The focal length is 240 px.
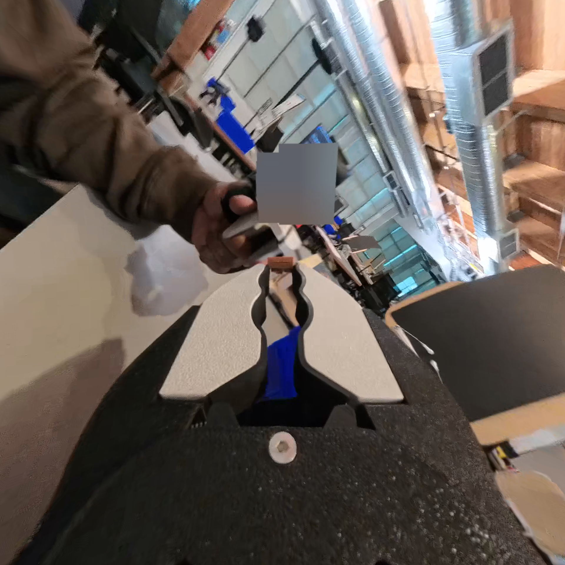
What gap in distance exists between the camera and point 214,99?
174.1 cm

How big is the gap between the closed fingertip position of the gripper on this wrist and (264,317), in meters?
0.042

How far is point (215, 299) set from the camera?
98 mm

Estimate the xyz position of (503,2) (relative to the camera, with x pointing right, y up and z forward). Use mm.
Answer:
(2215, 2813, 2381)

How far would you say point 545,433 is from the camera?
177.85 inches

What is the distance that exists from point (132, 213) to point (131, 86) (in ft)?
6.710

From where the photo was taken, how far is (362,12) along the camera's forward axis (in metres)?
3.436

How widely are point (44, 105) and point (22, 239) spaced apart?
13.9 centimetres

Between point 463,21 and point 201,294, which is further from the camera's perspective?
point 463,21

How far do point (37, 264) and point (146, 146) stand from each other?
0.167 m

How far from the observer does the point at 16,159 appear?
0.255 meters

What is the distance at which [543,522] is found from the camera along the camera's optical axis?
1.131 m

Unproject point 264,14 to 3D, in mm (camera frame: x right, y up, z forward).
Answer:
(-366, 5510, 4869)

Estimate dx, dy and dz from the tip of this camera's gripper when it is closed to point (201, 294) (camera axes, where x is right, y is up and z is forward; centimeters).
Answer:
(-11.8, -2.6, 20.0)

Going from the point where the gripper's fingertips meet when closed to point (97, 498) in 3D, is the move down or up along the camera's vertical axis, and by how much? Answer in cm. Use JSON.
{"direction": "down", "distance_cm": 4.7}

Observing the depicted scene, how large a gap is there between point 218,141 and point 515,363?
2002mm

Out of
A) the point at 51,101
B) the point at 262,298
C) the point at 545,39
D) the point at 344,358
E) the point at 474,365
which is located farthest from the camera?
the point at 545,39

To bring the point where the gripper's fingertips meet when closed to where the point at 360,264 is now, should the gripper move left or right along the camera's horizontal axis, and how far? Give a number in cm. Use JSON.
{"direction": "right", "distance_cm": 154.0}

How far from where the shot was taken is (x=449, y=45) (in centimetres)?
212.6

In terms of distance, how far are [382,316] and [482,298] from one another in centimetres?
368.3

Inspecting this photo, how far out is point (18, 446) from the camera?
140 millimetres

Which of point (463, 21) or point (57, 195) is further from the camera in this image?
point (463, 21)

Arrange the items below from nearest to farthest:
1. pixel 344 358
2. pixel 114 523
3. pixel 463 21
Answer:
pixel 114 523 < pixel 344 358 < pixel 463 21

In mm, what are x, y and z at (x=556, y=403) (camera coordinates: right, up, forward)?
(498, -220, 431)

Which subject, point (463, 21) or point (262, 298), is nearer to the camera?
point (262, 298)

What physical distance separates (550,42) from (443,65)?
3.303ft

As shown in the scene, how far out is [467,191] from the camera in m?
3.483
